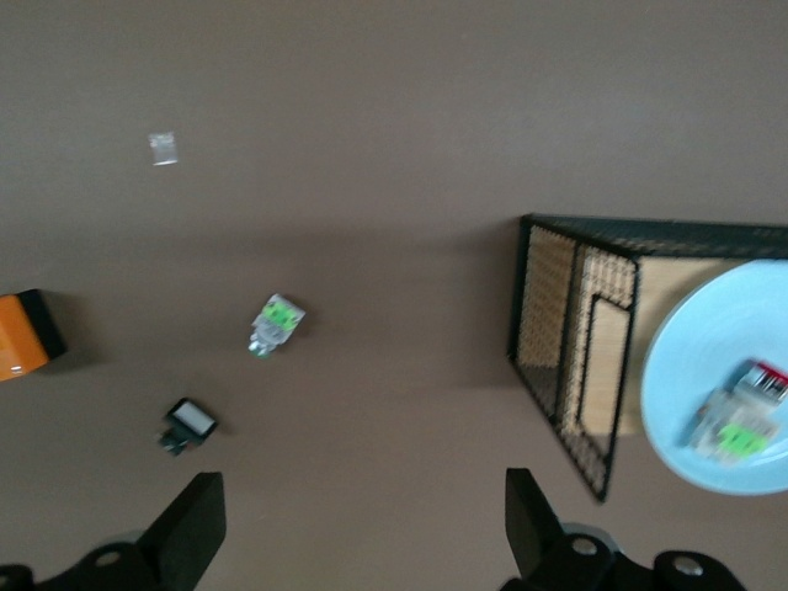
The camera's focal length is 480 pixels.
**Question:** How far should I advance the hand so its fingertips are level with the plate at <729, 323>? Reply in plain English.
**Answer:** Depth-wise, along the approach, the plate at <729, 323> lies in front of the fingers by 18.1 centimeters.

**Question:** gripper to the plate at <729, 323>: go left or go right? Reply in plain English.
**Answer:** In the photo, the plate at <729, 323> is found to the right of the gripper.

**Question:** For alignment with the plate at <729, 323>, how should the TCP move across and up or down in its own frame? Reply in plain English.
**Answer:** To line the gripper up with the plate at <729, 323> in its own frame, it should move 25.0 centimeters right and 3.0 centimeters up.

